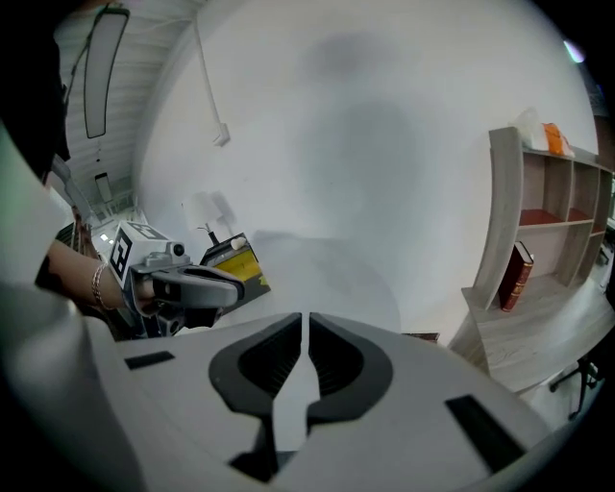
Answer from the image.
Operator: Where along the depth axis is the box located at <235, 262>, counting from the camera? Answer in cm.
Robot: That's 48.8 cm.
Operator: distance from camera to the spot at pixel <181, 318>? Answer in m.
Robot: Approximately 0.151 m.
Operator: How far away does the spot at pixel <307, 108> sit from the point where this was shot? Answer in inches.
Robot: The camera is 15.5 in from the spot at pixel <307, 108>.
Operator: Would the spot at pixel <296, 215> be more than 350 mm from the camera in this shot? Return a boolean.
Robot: true
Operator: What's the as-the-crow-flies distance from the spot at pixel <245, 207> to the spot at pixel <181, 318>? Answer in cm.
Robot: 65.5 cm or so.
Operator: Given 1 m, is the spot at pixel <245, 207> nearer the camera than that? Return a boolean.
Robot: true
